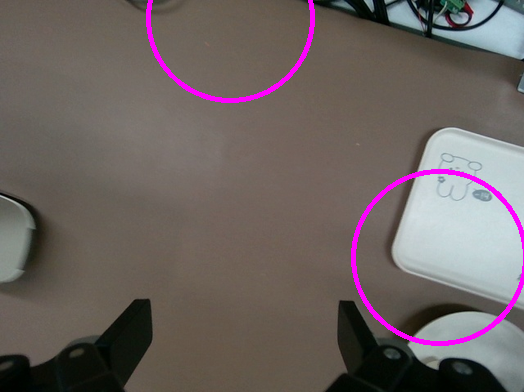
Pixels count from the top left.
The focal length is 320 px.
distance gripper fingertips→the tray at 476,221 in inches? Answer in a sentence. The gap between the jaw tips and the tray at 476,221 is about 17.2 inches.
